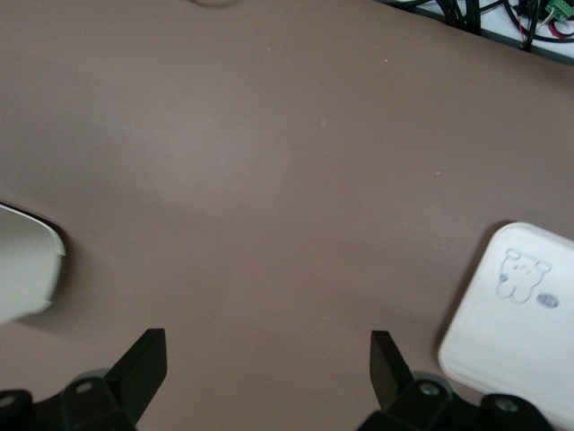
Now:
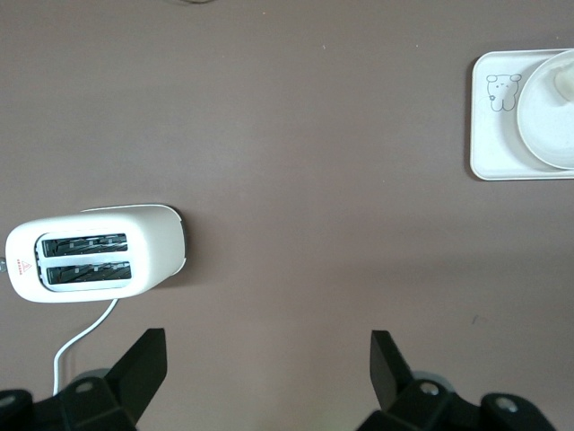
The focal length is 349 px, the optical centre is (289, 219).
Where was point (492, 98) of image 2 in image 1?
[503, 279]
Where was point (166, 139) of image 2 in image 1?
[88, 147]
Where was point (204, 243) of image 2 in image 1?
[80, 290]
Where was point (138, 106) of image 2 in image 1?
[72, 93]
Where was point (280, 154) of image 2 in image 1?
[214, 228]
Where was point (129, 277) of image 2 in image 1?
out of view
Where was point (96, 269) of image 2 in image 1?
out of view
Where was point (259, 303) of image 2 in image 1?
hidden
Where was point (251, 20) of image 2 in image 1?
[249, 50]
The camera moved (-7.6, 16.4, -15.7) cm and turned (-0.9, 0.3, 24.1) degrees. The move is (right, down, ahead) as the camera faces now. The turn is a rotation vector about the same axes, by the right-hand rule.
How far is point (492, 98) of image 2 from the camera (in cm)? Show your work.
Same point in image 1: (503, 279)
Lens distortion: small
With the camera's turn undone = (503, 279) rotated by (0.9, -0.3, -24.1) degrees = (505, 182)
Disparity in y = 182 - 98 = 84 px
Pixels from centre = 182 - 219 = -37 px
Depth = (focal length * move down - pixels from centre * move ahead) / disparity = (349 * 16.4 - (-37) * (-15.7)) / 84 = (5723.6 - 580.9) / 84 = 5142.7 / 84 = 61.2 cm
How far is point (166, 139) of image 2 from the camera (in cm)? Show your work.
Same point in image 1: (88, 147)
Lens distortion: small
With the camera's turn undone = (88, 147) rotated by (0.9, -0.3, -24.1) degrees = (72, 230)
Disparity in x = 72 - 166 = -94 px
Pixels from centre = 72 - 289 = -217 px
Depth = (focal length * move right - pixels from centre * move ahead) / disparity = (349 * (-7.6) - (-217) * (-15.7)) / (-94) = (-2652.4 - 3406.9) / (-94) = -6059.3 / (-94) = 64.5 cm
